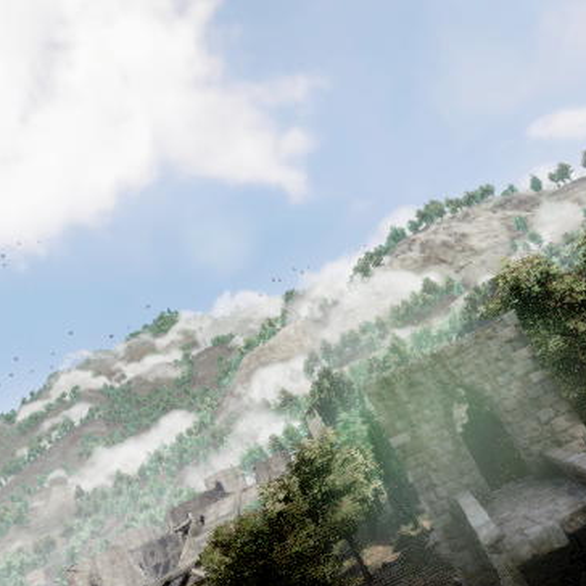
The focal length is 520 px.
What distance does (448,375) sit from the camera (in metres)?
19.1

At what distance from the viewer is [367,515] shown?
4205 cm

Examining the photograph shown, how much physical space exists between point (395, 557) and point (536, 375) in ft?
62.8

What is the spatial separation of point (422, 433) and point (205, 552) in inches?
340

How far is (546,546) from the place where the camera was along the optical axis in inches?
496

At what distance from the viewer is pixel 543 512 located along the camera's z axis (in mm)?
14129

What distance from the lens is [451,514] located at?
18.1m

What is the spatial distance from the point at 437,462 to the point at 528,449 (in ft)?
9.99

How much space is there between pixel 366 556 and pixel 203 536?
42.5 feet

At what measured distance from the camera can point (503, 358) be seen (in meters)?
18.9

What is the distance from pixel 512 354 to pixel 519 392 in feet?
4.23

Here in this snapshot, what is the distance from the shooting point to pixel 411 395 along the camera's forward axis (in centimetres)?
1921

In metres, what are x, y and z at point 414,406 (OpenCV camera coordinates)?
(4.36, 4.17, 19.09)

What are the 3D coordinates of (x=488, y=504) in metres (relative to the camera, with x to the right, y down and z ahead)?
(6.47, 7.11, 17.71)

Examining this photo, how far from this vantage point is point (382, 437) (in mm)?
36843

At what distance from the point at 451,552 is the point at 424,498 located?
1.85 meters

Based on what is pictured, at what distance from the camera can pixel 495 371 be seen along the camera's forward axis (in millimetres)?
18830

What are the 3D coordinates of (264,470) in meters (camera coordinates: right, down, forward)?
(-4.35, 26.10, 75.53)
